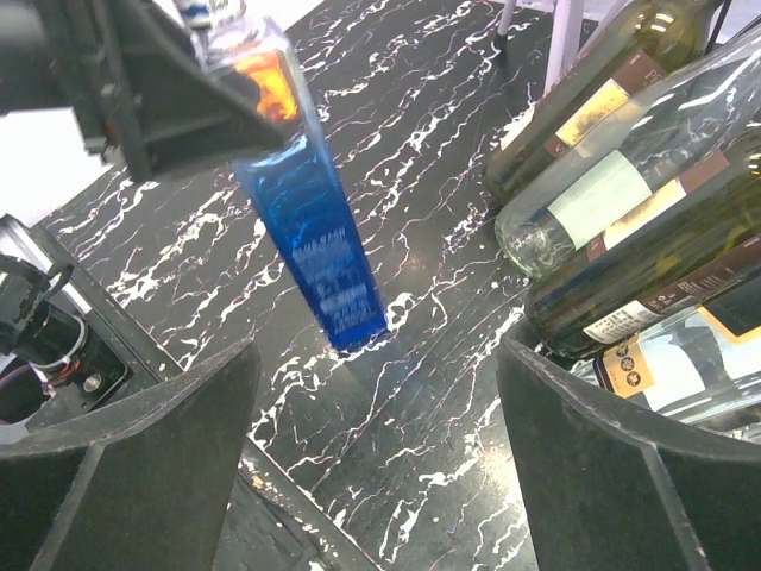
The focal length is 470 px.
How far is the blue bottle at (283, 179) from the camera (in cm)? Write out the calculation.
Physical span: about 5.7 cm
Edges: (248, 192), (333, 161)
Span in the image = sqrt((333 - 248)^2 + (192 - 161)^2) = 90 px
Distance from the camera = focal length * physical span / span in the image = 470 * 5.7 / 90 = 29.8 cm
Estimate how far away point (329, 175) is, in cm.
30.4
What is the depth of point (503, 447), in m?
0.374
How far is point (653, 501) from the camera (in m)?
0.064
